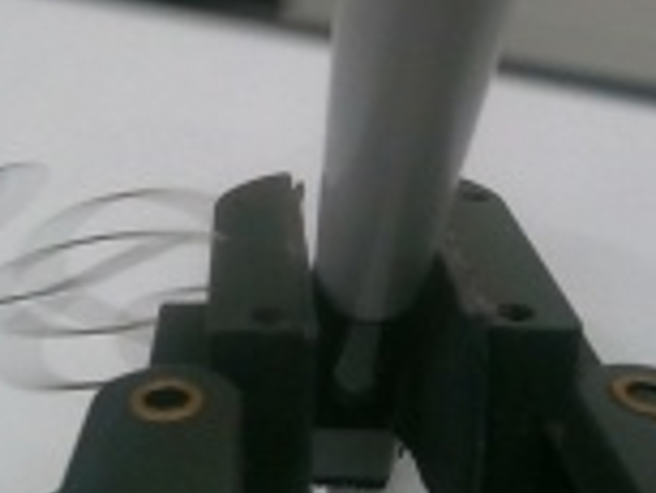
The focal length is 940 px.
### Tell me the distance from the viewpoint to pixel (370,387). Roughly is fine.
10 centimeters

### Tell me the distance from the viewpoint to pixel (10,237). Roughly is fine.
16 centimeters

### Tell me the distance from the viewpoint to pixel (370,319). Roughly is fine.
9 centimeters

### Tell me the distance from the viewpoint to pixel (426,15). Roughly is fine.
6 centimeters

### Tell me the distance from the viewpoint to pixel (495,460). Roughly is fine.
8 centimeters

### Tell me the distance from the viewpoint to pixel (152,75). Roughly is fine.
17 centimeters

